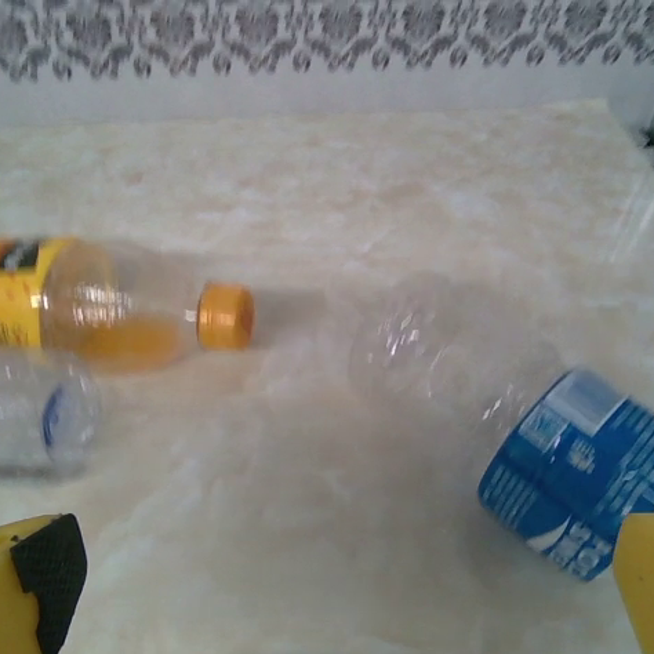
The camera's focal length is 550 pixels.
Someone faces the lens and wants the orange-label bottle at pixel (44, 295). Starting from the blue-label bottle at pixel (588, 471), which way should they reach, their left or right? Right.
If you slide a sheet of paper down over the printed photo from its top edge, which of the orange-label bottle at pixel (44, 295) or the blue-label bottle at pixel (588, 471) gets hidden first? The orange-label bottle.
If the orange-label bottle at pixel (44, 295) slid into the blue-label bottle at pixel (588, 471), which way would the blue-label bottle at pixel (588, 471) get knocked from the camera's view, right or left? Right.
